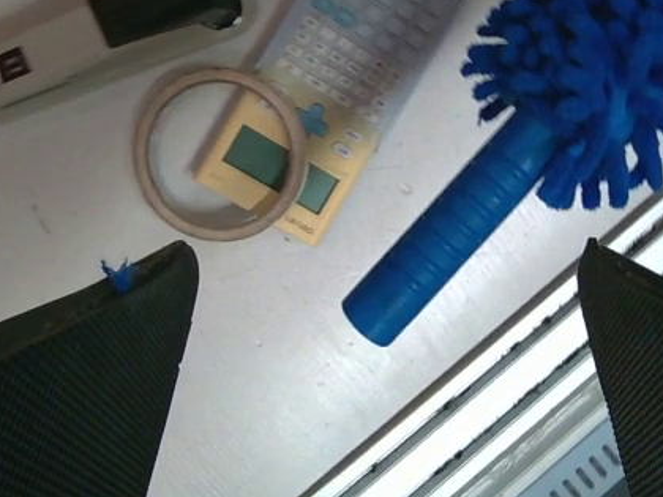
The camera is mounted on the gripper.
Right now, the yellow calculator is 20.6 cm from the gripper tips.
